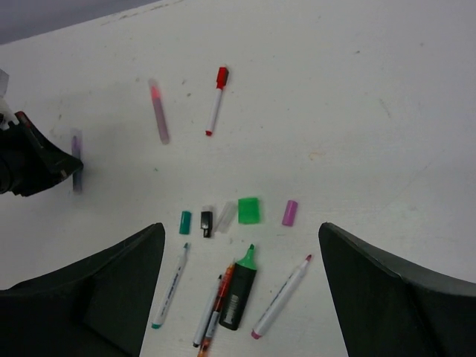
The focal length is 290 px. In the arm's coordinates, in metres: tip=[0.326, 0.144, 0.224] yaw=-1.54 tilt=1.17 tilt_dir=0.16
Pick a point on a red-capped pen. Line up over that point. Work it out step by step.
Red-capped pen: at (216, 100)
Spot straight below the gripper: (298, 245)
Gap right in the picture ~ -0.105 m
Gap up in the picture ~ 0.207 m
Picture right, in the arm's axes = (cos(yaw), sin(yaw)) = (cos(-1.54), sin(-1.54)) = (0.031, -1.000)
Picture up, in the arm's axes = (-sin(yaw), cos(yaw)) = (1.000, 0.031)
Move = gap right * picture right + gap up * picture up = -0.105 * (0.031, -1.000) + 0.207 * (1.000, 0.031) = (0.204, 0.111) m
New position = tip + move = (0.326, 0.144) + (0.204, 0.111) = (0.530, 0.255) m
Length of the move = sqrt(0.204**2 + 0.111**2) = 0.232 m
Lined up to begin with (within 0.02 m)? 0.232 >= 0.02, so no
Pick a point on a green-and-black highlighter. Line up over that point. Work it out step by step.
Green-and-black highlighter: at (239, 291)
Spot straight below the gripper: (298, 245)
Gap right in the picture ~ -0.068 m
Gap up in the picture ~ -0.051 m
Picture right, in the arm's axes = (cos(yaw), sin(yaw)) = (cos(-1.54), sin(-1.54)) = (0.031, -1.000)
Picture up, in the arm's axes = (-sin(yaw), cos(yaw)) = (1.000, 0.031)
Move = gap right * picture right + gap up * picture up = -0.068 * (0.031, -1.000) + (-0.051) * (1.000, 0.031) = (-0.053, 0.066) m
New position = tip + move = (0.326, 0.144) + (-0.053, 0.066) = (0.273, 0.210) m
Length of the move = sqrt((-0.053)**2 + 0.066**2) = 0.085 m
Lined up to begin with (within 0.02 m)? 0.085 >= 0.02, so no
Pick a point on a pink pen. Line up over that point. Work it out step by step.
Pink pen: at (158, 111)
Spot straight below the gripper: (298, 245)
Gap right in the picture ~ -0.201 m
Gap up in the picture ~ 0.205 m
Picture right, in the arm's axes = (cos(yaw), sin(yaw)) = (cos(-1.54), sin(-1.54)) = (0.031, -1.000)
Picture up, in the arm's axes = (-sin(yaw), cos(yaw)) = (1.000, 0.031)
Move = gap right * picture right + gap up * picture up = -0.201 * (0.031, -1.000) + 0.205 * (1.000, 0.031) = (0.199, 0.207) m
New position = tip + move = (0.326, 0.144) + (0.199, 0.207) = (0.525, 0.351) m
Length of the move = sqrt(0.199**2 + 0.207**2) = 0.287 m
Lined up to begin with (within 0.02 m)? 0.287 >= 0.02, so no
